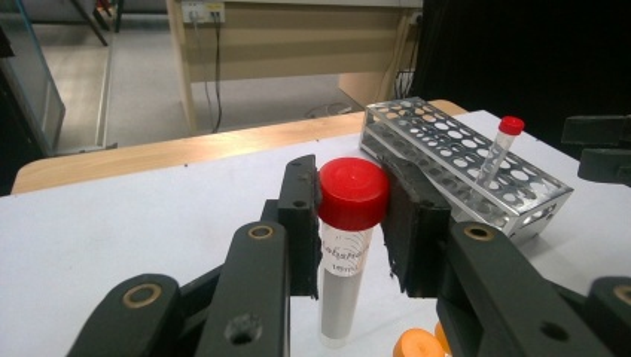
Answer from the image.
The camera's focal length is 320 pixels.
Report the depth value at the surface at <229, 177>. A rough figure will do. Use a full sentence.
The camera is separated from the surface at <229, 177> by 42 cm.
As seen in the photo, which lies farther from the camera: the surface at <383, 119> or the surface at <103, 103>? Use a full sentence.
In this photo, of the surface at <383, 119> and the surface at <103, 103>, the more distant one is the surface at <103, 103>.
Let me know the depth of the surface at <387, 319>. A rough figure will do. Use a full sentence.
In this image, the depth of the surface at <387, 319> is roughly 28 cm.
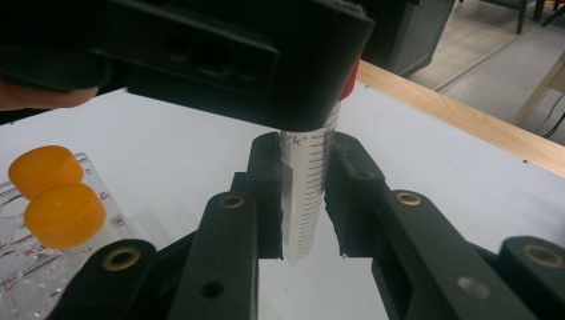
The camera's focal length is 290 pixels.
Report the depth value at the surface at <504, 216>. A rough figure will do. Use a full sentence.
The camera is separated from the surface at <504, 216> by 25 cm.
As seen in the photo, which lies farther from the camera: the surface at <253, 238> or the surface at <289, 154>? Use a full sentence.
In this photo, of the surface at <253, 238> and the surface at <289, 154>, the more distant one is the surface at <289, 154>.
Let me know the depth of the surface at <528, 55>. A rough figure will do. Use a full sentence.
In this image, the depth of the surface at <528, 55> is roughly 230 cm.
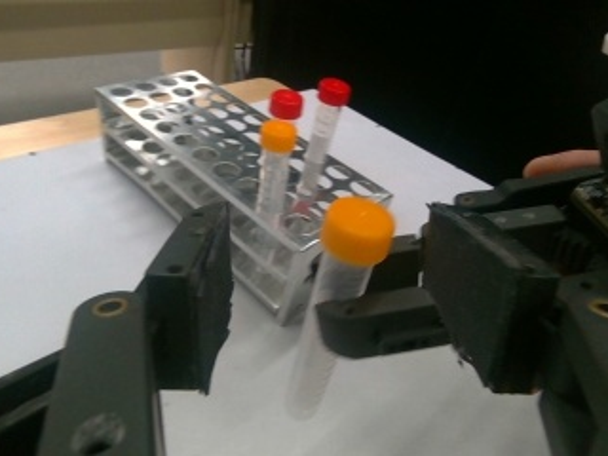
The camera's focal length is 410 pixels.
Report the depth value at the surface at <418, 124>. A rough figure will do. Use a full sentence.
The camera is separated from the surface at <418, 124> by 118 cm.
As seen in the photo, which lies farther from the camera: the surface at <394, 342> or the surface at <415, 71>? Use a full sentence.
In this photo, of the surface at <394, 342> and the surface at <415, 71>, the more distant one is the surface at <415, 71>.
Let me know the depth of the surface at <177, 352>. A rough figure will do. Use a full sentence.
In this image, the depth of the surface at <177, 352> is roughly 7 cm.
